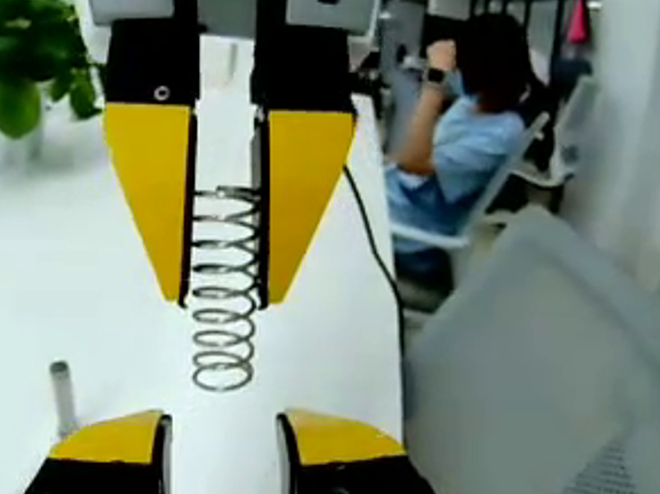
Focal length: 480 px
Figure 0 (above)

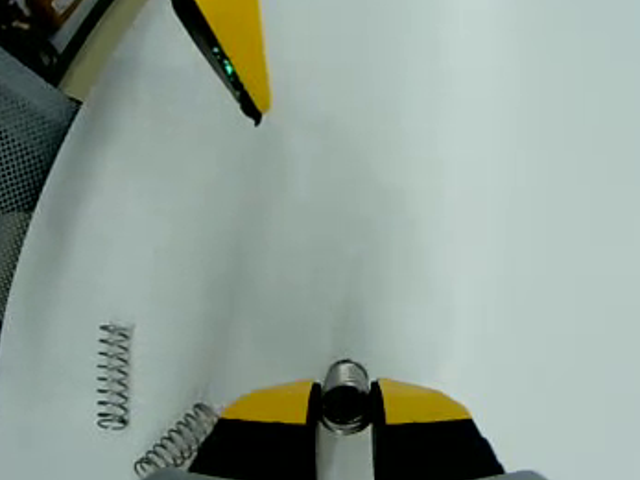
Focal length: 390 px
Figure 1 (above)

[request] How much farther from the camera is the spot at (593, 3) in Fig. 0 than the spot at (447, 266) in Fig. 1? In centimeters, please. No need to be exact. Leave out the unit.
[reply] 247
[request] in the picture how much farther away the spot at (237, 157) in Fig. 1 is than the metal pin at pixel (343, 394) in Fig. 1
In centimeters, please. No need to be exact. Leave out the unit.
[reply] 9
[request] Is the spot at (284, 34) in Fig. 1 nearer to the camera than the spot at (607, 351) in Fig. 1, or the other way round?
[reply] spot at (607, 351) in Fig. 1
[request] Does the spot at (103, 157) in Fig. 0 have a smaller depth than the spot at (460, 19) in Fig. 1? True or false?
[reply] False.
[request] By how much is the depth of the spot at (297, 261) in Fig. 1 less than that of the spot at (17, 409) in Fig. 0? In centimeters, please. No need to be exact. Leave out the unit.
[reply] 7
